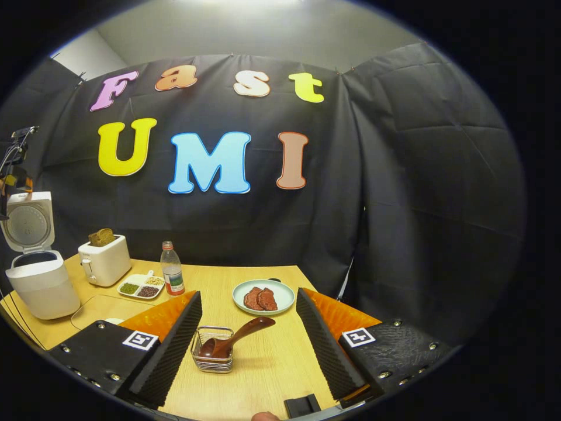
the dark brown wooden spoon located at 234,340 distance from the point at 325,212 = 739 mm
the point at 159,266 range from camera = 651 mm
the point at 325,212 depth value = 876 mm
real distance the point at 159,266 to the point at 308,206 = 747 mm
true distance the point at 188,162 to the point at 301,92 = 714 mm
